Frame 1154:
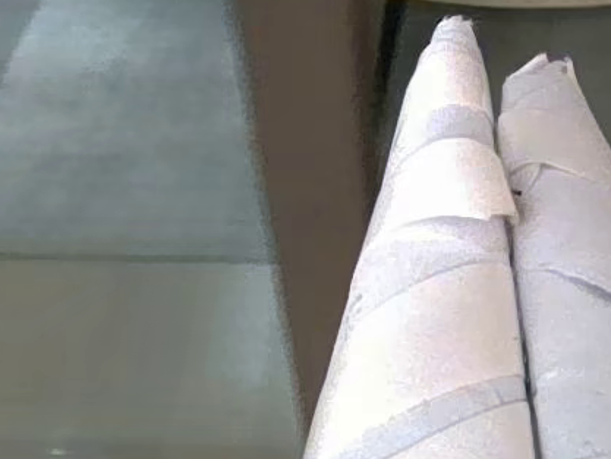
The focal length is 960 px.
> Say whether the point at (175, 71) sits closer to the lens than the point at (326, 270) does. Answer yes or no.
Yes
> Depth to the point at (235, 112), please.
67 centimeters
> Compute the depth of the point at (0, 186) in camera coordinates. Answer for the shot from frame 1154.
76 centimeters
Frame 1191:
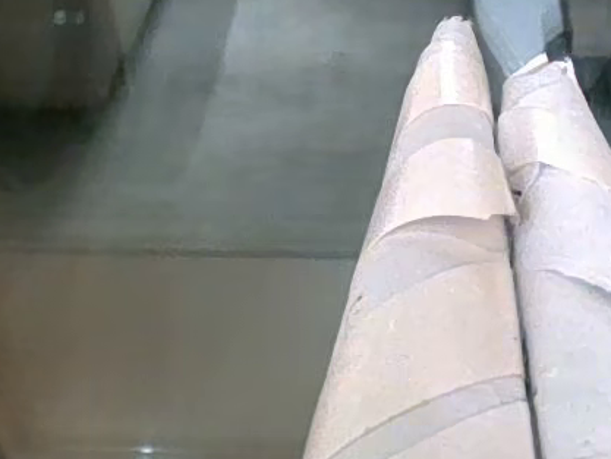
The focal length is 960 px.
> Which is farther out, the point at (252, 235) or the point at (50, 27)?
The point at (252, 235)
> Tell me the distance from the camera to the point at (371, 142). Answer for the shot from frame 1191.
71 centimeters
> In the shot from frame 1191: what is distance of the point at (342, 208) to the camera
76 centimeters
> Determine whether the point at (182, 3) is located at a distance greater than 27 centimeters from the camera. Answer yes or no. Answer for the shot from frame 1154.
Yes
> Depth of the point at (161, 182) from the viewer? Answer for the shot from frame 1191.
76 centimeters
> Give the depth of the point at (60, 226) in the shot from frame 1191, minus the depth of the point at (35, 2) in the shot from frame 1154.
19 centimeters
